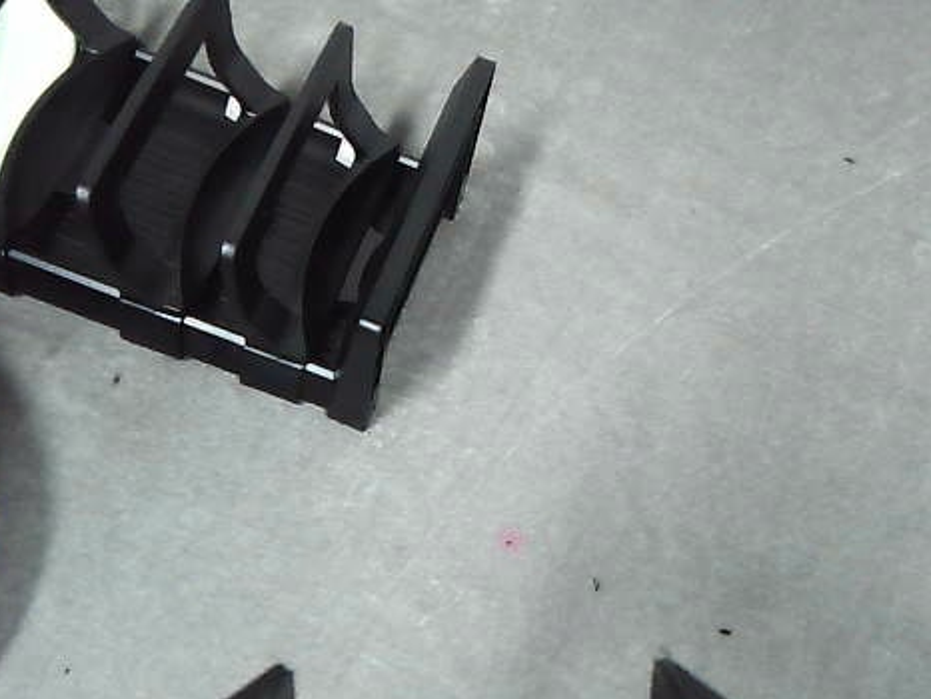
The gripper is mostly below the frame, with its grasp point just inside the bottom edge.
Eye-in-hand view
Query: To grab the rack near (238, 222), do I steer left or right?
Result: left
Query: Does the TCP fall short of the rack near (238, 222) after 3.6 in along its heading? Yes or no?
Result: yes
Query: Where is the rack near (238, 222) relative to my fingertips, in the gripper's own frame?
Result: left 2.9 in, then up 1.7 in, then forward 7.3 in
